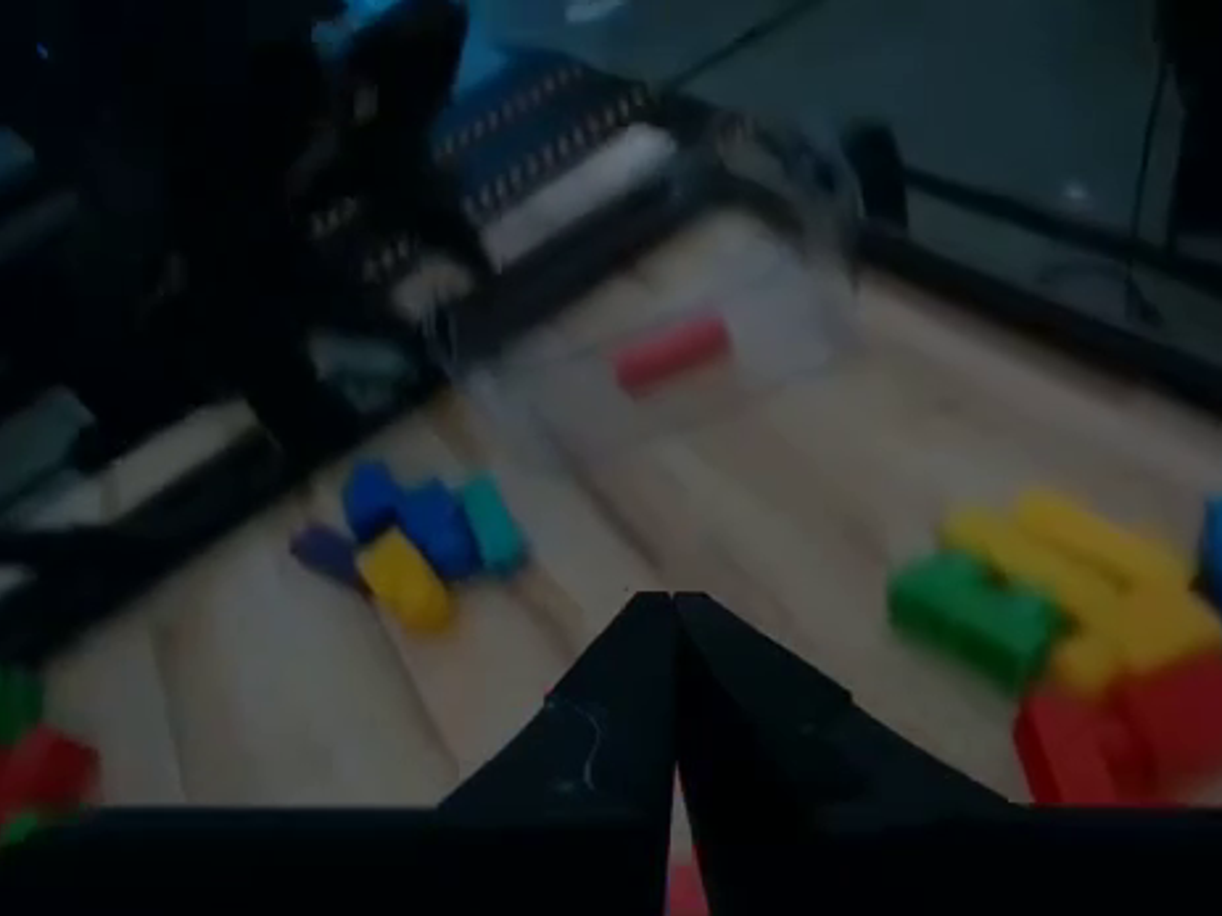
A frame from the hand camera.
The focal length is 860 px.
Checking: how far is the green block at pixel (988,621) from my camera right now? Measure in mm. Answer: 348
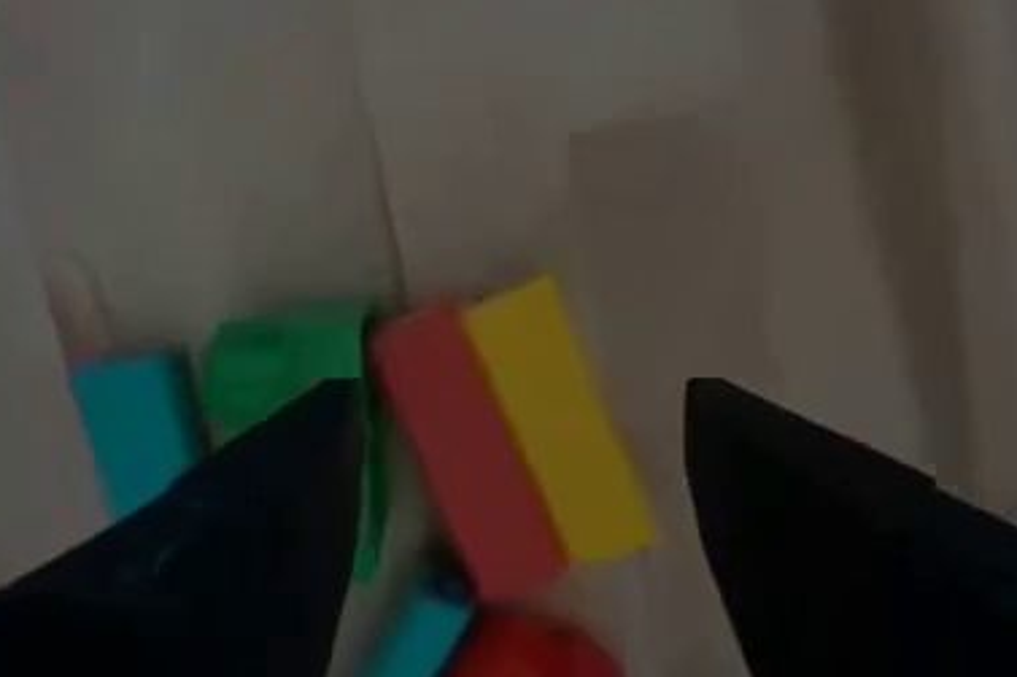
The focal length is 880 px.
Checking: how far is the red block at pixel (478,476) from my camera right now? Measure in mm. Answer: 222
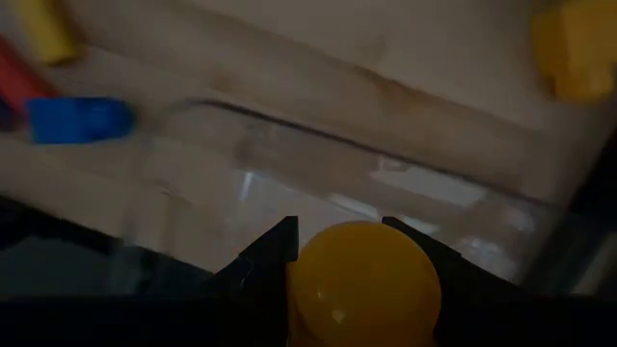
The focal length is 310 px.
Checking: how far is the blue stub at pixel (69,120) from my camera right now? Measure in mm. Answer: 215
